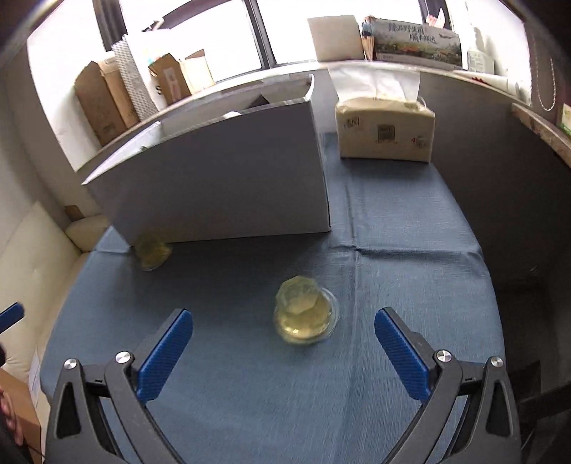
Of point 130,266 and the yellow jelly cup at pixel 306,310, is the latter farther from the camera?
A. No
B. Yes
A
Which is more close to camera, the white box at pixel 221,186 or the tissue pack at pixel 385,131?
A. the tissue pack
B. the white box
B
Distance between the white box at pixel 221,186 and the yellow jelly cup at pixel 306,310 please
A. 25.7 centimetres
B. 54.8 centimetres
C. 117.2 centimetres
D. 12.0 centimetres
D
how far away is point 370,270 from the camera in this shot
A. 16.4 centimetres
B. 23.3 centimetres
A
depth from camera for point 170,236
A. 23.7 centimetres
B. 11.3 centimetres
A
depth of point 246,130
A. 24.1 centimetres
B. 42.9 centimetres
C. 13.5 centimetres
C
